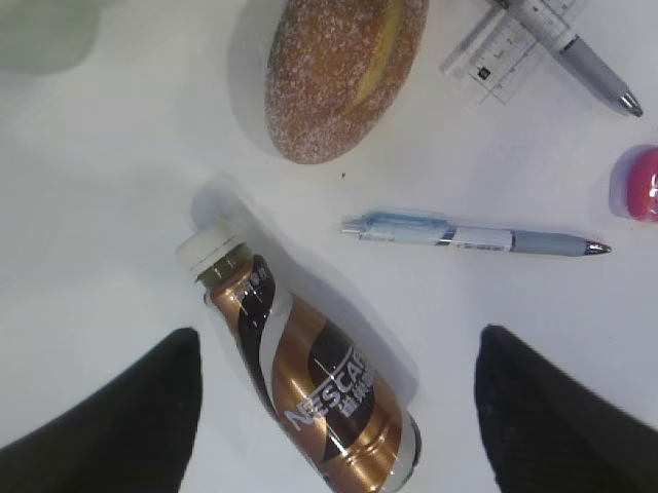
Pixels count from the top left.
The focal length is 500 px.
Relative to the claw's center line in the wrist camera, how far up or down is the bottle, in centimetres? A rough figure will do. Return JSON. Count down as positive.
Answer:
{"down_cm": 9}
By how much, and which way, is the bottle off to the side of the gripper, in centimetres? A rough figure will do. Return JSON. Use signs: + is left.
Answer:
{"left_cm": 1}
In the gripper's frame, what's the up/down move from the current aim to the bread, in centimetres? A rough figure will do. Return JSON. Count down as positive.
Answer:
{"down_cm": -6}
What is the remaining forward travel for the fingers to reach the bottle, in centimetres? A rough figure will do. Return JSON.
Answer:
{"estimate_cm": 10}
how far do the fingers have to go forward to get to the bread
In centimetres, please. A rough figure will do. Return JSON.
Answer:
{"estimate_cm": 12}
